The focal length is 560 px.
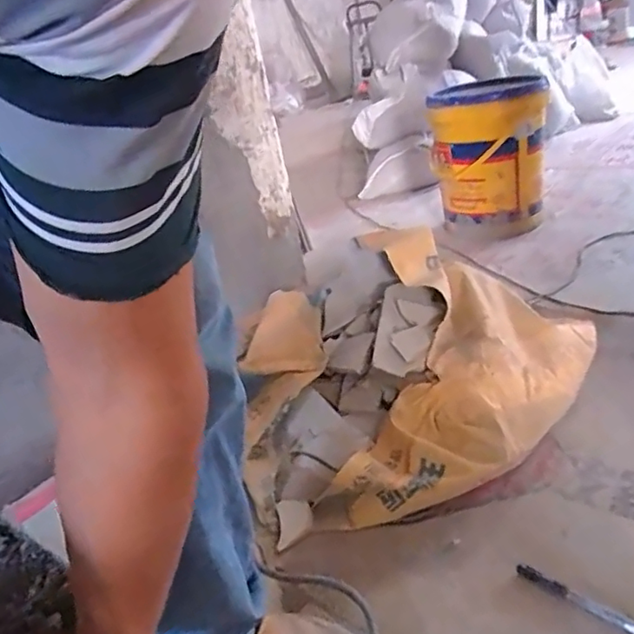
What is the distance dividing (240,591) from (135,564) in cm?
18.0

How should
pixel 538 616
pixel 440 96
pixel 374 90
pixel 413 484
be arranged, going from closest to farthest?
pixel 538 616 < pixel 413 484 < pixel 440 96 < pixel 374 90

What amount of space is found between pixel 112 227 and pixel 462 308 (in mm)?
718

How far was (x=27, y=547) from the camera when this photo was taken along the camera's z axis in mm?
803

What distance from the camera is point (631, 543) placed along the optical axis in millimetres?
604

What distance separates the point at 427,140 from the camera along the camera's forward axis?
211.7 cm

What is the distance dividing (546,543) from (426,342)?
288mm

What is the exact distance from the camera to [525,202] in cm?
154.5

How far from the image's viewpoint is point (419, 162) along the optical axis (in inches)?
81.65

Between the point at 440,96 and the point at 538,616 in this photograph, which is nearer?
the point at 538,616

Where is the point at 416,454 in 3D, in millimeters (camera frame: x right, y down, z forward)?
(122, 167, 679)

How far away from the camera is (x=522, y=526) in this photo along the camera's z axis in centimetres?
64.1

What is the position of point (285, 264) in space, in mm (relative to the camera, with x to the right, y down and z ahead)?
(-70, -118, 1254)

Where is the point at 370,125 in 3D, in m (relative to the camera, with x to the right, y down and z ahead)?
(0.215, -0.765, 2.207)

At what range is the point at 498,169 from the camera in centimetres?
143.2

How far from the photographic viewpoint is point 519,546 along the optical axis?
62.0cm

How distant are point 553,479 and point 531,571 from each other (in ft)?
0.482

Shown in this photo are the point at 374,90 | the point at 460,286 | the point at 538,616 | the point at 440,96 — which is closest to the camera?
the point at 538,616

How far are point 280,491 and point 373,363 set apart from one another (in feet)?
0.695

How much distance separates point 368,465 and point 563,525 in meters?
0.233

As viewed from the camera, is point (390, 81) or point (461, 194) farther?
point (390, 81)

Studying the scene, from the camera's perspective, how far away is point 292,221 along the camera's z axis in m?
1.284

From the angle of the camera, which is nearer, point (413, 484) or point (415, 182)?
point (413, 484)
